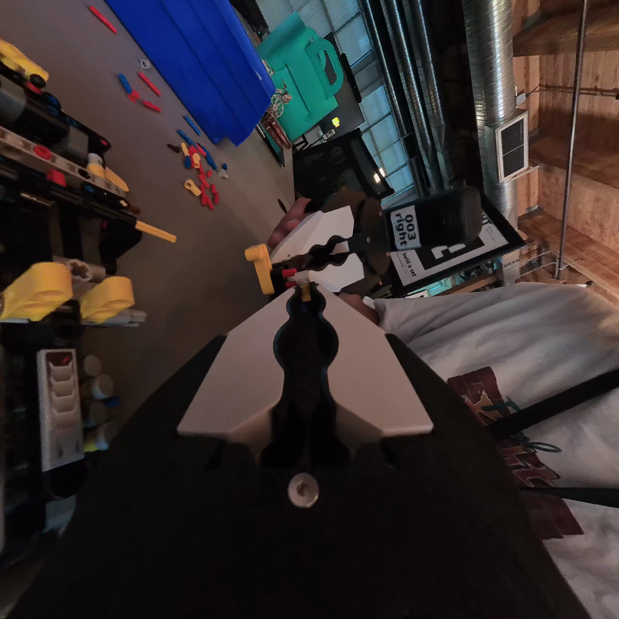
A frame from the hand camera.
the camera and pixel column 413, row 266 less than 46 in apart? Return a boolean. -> true
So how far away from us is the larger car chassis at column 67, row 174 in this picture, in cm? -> 12.5
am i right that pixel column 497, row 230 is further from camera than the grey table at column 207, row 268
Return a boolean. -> true
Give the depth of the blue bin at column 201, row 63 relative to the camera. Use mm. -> 310
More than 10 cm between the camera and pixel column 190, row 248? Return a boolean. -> true
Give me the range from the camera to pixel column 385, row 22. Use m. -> 4.709
